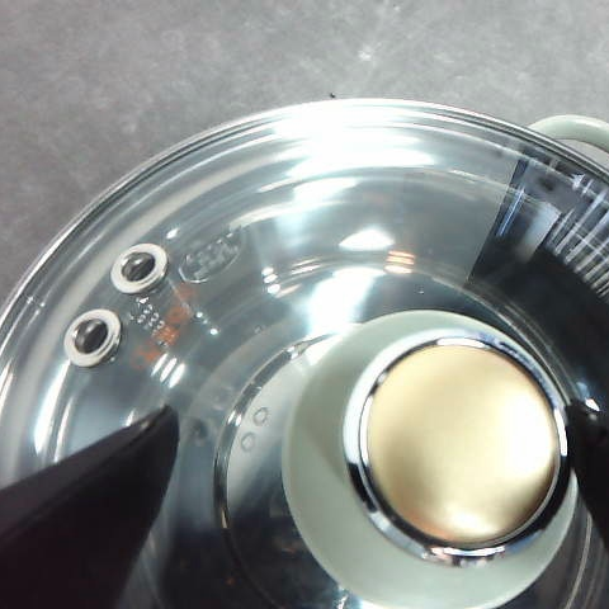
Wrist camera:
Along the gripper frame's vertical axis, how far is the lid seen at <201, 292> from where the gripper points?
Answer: Up 0.5 centimeters
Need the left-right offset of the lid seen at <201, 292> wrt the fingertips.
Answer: Left 6.0 centimeters
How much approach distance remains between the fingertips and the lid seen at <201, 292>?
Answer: About 7.7 centimeters
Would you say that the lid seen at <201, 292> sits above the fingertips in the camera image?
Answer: Yes
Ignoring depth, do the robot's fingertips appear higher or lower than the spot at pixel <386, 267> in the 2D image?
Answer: Lower
